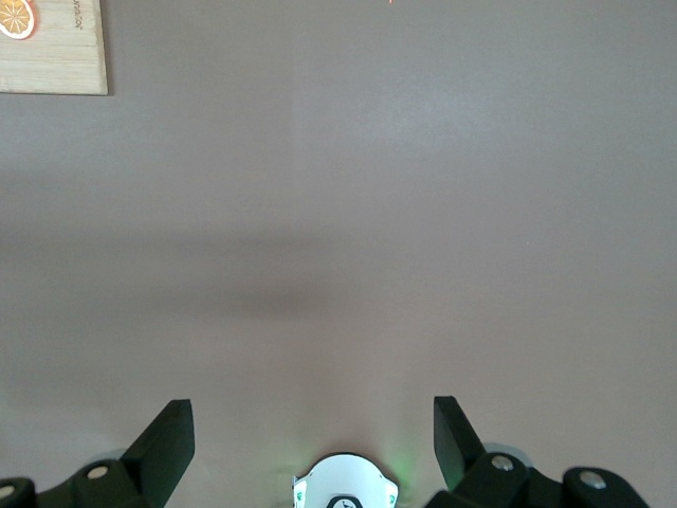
So is point x=637, y=64 further from the camera than 810 mm, would you say? Answer yes or no.
No
So is point x=174, y=239 further from the camera than 360 mm, would you say? Answer yes or no.
Yes
So is point x=562, y=31 further from the camera than 300 mm, would you say? Answer yes or no.
Yes
So is point x=300, y=61 further from the camera than 1000 mm, would you say? Answer yes or no.
No
So is point x=140, y=194 further from the camera than 300 mm, would you say? Answer yes or no.
Yes
